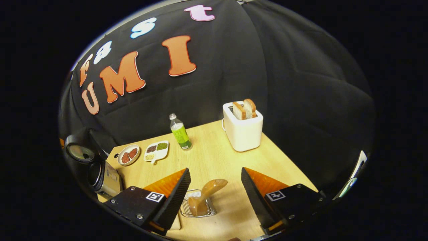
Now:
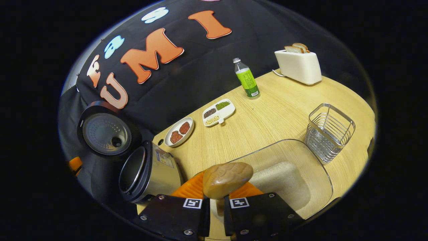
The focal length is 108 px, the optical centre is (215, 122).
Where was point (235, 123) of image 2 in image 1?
[162, 166]
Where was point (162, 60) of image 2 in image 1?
[127, 89]
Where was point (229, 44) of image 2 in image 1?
[188, 84]
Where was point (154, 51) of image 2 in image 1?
[123, 77]
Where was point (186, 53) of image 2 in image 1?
[146, 87]
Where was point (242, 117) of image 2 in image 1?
[167, 164]
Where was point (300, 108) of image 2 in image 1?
[209, 174]
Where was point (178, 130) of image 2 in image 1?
[128, 153]
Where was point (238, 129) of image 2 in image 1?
[160, 173]
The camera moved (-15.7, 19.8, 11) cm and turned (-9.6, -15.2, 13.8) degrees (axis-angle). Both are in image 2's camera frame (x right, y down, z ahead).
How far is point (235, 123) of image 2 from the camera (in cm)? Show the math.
Match in image 1: (162, 166)
Lens distortion: too large to triangulate
Estimated depth ≈ 40.2 cm
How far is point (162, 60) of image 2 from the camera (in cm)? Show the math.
Match in image 1: (127, 89)
Lens distortion: too large to triangulate
Estimated depth ≈ 46.8 cm
